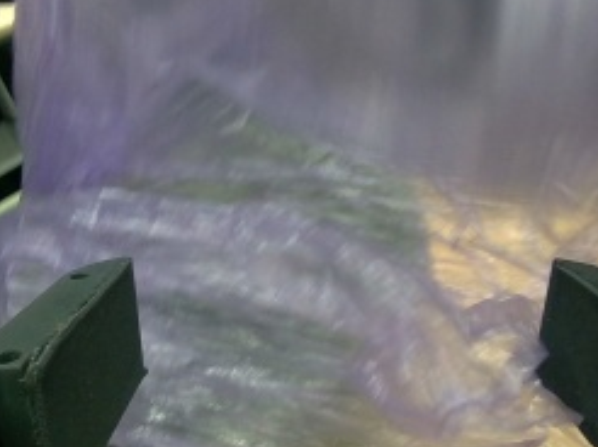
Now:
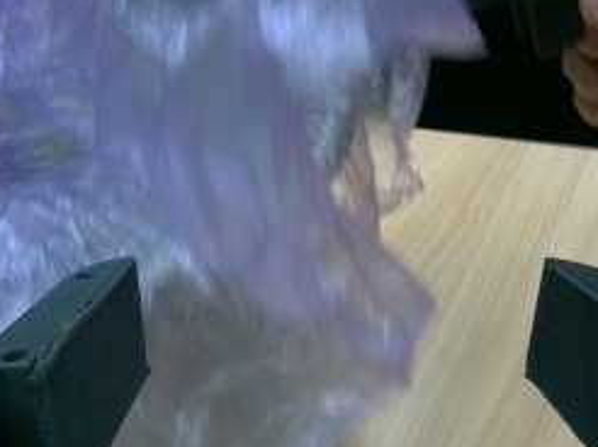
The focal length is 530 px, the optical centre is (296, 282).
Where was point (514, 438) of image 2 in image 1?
out of view
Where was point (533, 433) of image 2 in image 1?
out of view
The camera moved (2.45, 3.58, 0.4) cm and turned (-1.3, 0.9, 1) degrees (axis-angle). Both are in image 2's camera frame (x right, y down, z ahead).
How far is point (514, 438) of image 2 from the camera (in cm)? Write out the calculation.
In image 1: out of view, so can't triangulate
Depth by eye: about 29.2 cm
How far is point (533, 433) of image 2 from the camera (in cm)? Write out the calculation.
In image 1: out of view, so can't triangulate
Depth by eye: about 29.1 cm
